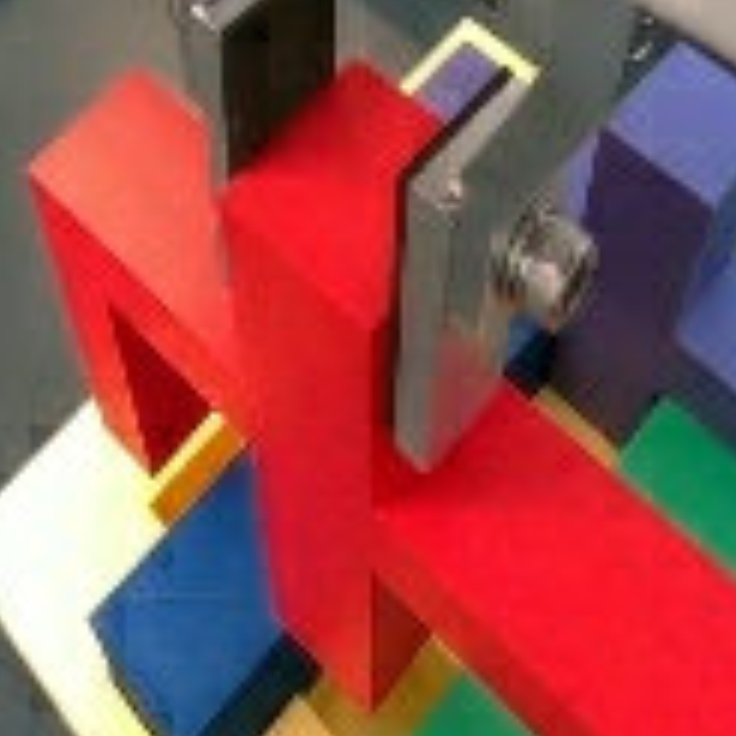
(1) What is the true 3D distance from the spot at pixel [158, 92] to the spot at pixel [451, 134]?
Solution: 9.7 centimetres
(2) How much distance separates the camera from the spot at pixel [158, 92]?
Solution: 20.2 centimetres
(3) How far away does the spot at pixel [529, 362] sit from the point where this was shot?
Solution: 26.5 centimetres
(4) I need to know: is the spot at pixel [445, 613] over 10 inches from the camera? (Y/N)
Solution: N
